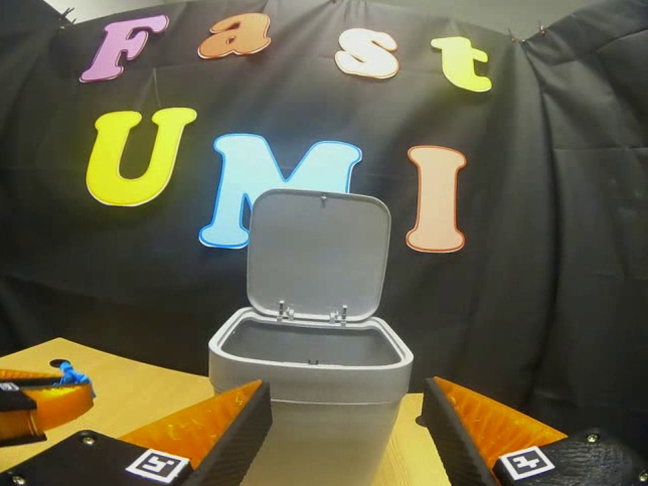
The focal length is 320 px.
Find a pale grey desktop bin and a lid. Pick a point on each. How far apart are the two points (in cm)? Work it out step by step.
Pale grey desktop bin: pixel (306, 341), depth: about 44.7 cm
Lid: pixel (320, 230), depth: about 43.4 cm
Offset across the image: about 18.2 cm
Depth offset = 44.7 - 43.4 = 1.3 cm
Total distance = sqrt(offset across the image^2 + depth offset^2) = sqrt(18.2^2 + 1.3^2) = 18.2 cm
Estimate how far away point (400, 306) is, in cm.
75.1
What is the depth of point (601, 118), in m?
0.620
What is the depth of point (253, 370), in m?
0.231
